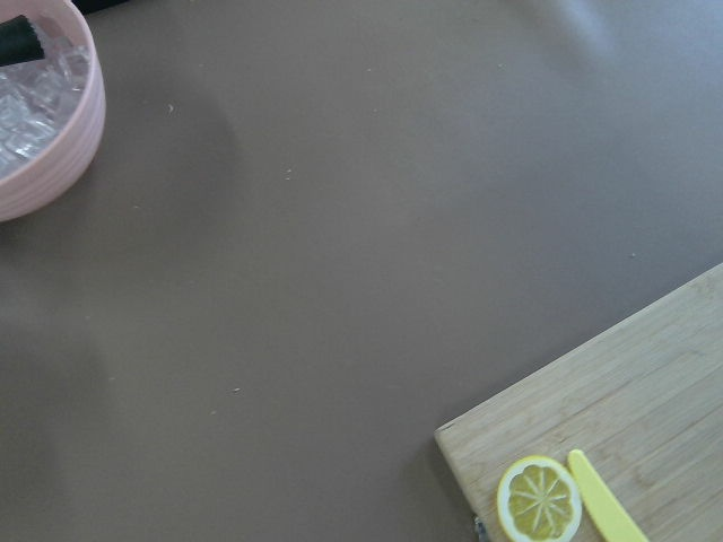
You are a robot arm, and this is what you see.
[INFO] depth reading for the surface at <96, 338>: 39 centimetres
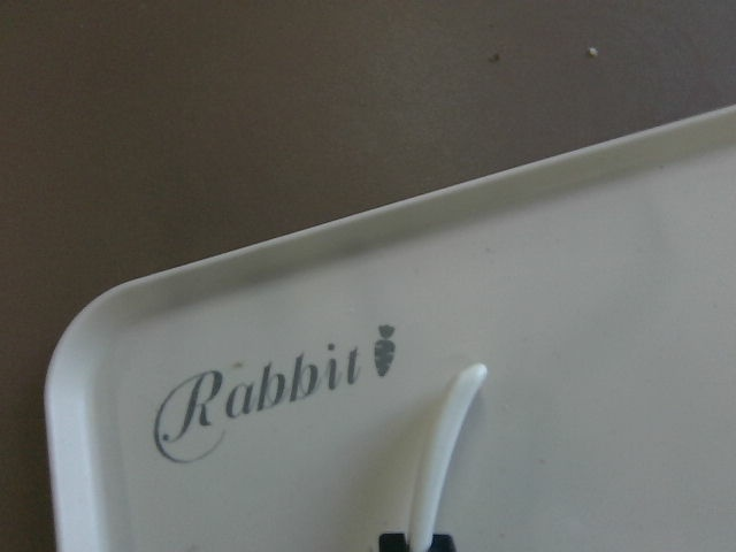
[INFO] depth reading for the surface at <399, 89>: 21 centimetres
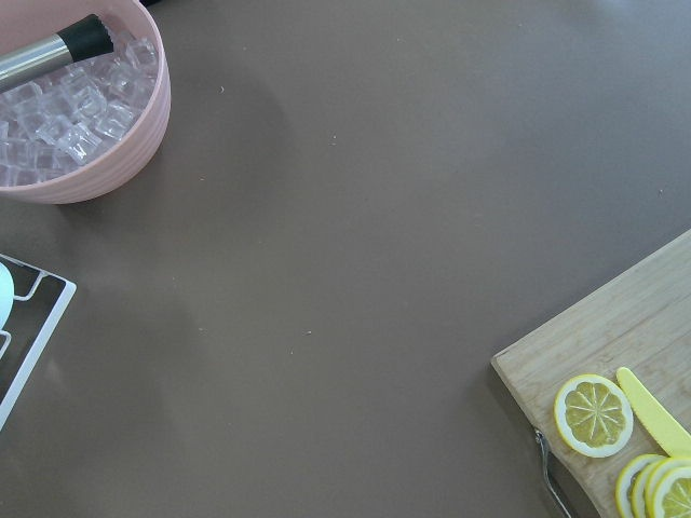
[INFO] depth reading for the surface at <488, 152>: 46 centimetres
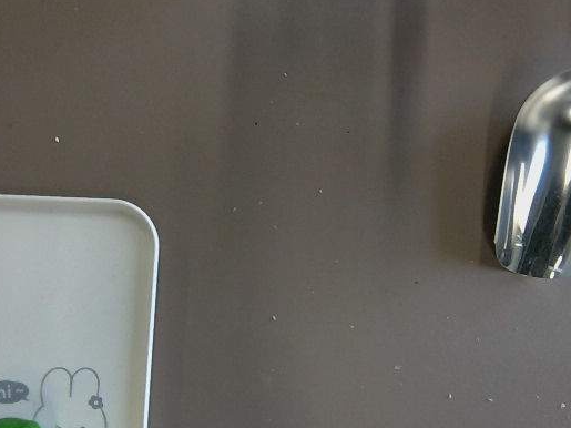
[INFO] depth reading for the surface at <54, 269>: 38 centimetres
